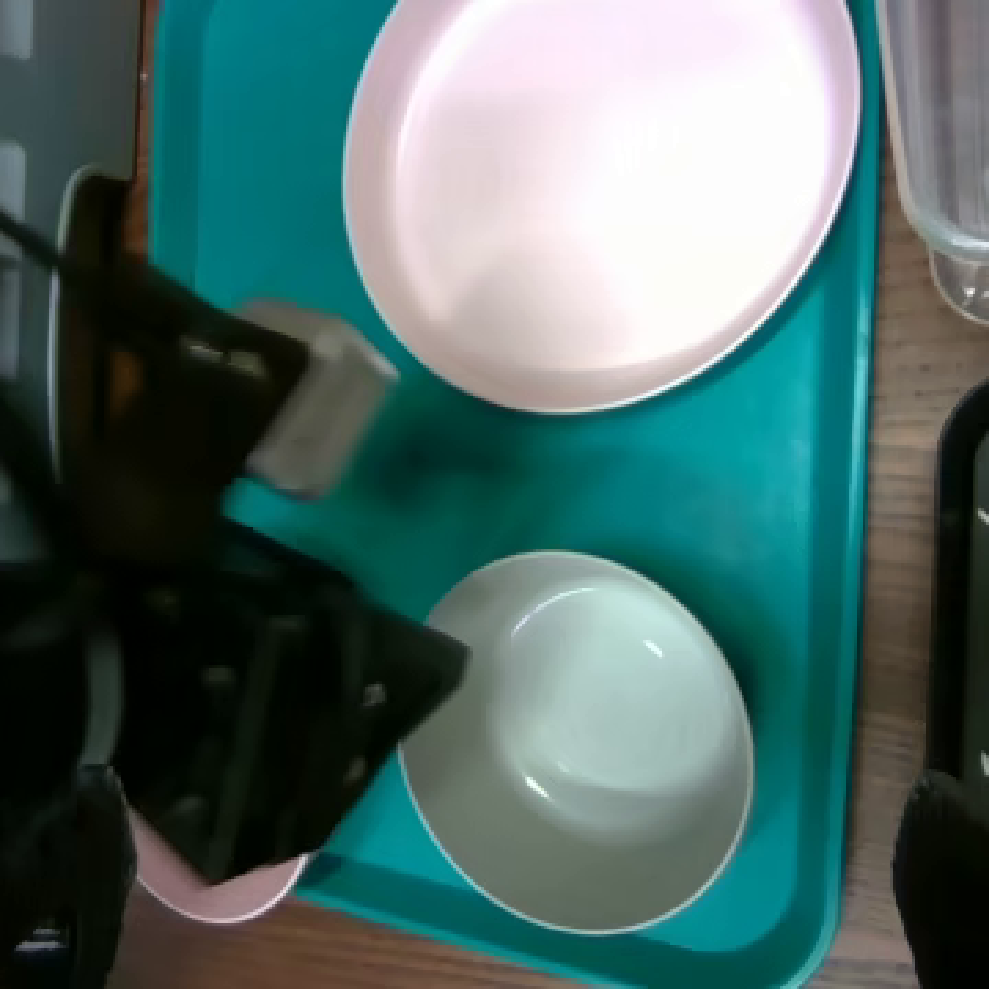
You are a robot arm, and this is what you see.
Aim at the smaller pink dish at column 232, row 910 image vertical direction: down
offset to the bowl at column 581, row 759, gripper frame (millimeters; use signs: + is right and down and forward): (+25, +150, +180)
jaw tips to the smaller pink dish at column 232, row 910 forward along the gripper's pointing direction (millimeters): 177
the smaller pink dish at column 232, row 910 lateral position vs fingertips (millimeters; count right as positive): -110
